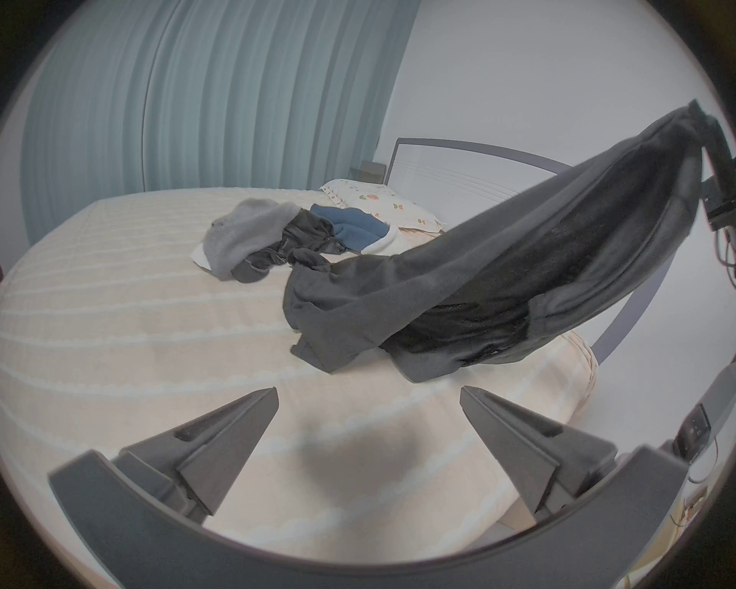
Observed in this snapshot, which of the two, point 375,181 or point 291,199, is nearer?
point 291,199

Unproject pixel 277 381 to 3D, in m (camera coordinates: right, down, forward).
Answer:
(-0.101, 0.098, 0.202)

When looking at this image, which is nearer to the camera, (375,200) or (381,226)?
(381,226)

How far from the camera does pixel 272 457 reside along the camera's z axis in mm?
137

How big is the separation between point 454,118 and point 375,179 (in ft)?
2.277

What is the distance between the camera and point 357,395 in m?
0.212

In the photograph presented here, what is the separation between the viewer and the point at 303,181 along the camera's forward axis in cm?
132.8

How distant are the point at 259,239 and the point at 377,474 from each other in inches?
15.05

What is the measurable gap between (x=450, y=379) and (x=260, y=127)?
1615 mm

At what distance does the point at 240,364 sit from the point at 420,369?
0.714 feet

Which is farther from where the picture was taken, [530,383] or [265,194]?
[265,194]

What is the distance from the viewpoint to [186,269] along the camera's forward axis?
298 millimetres

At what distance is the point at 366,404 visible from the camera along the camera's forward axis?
8.07 inches

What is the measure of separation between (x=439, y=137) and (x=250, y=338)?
1.178 metres

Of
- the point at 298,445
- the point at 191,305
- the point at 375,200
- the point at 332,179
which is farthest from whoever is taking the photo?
the point at 332,179

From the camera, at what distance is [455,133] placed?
2.437 feet

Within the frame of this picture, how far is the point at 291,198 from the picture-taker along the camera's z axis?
86.6cm

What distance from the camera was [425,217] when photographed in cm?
83.4

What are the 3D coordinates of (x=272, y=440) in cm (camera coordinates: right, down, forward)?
(-8.9, 13.7, 15.1)

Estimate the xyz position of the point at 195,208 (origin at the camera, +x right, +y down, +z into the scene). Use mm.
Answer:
(-628, -314, 552)

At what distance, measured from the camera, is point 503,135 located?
0.541 meters

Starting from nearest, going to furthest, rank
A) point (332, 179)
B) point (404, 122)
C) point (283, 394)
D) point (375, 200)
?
point (283, 394) < point (375, 200) < point (404, 122) < point (332, 179)

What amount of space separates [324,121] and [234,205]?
3.379 ft
